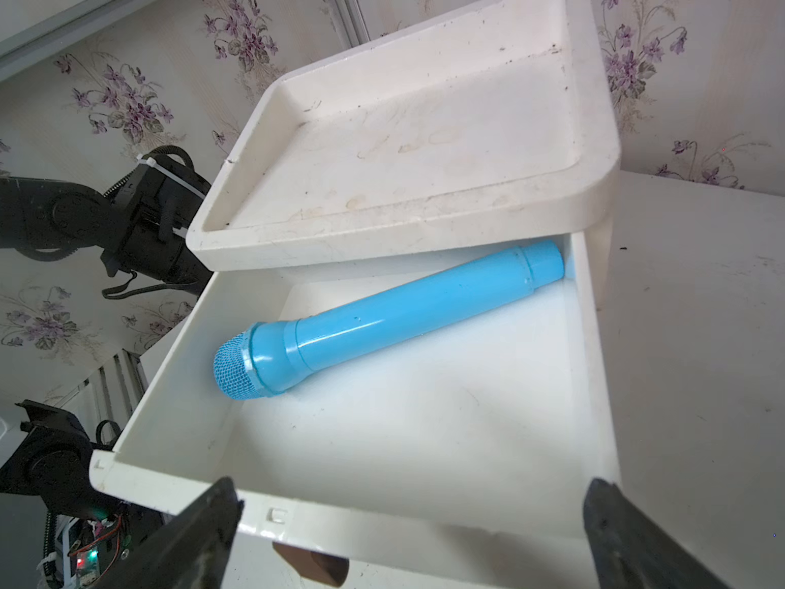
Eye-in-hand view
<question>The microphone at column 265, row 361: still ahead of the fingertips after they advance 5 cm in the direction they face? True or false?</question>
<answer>true</answer>
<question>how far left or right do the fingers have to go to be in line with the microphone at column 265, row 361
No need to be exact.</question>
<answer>It comes to 9 cm to the left.</answer>
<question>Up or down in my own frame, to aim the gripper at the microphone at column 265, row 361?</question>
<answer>It's down.</answer>
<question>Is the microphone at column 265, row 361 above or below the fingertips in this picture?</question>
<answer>The microphone at column 265, row 361 appears above the fingertips in the picture.</answer>
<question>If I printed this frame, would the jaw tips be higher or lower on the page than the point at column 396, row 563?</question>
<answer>In the frame, the jaw tips appear higher than the point at column 396, row 563.</answer>
